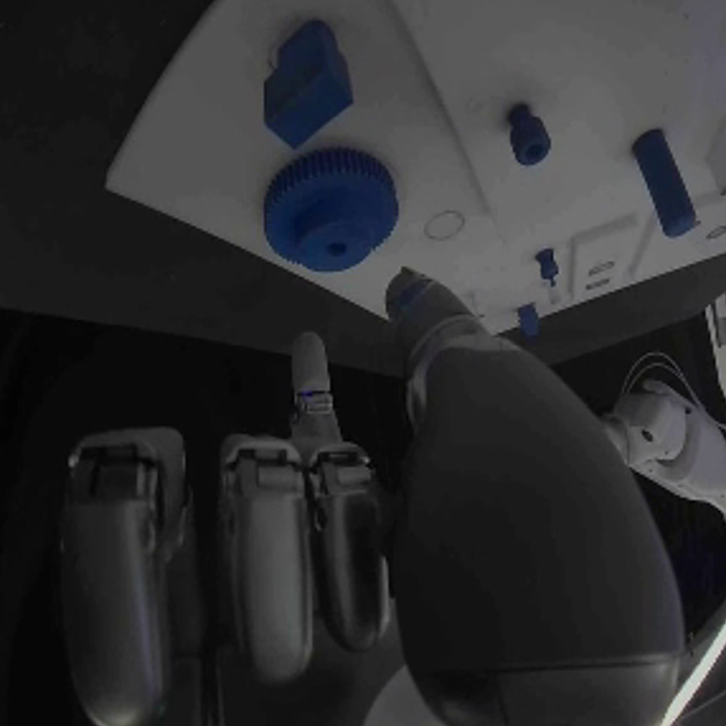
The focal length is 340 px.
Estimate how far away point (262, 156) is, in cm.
10.9
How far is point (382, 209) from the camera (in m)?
0.136
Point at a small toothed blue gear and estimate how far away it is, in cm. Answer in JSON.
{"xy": [328, 209], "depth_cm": 12.2}
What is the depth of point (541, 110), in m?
0.095
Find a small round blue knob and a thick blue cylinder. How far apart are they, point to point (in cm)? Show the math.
Small round blue knob: at (526, 133), depth ≈ 9.2 cm
Thick blue cylinder: at (653, 158), depth ≈ 10.4 cm
Gap across the image ≈ 6.8 cm
Depth gap = 10.4 - 9.2 = 1.2 cm
Total distance = √(gap across the image² + depth gap²) = √(6.8² + 1.2²) = 6.9 cm
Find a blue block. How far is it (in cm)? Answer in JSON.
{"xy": [310, 82], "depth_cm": 6.7}
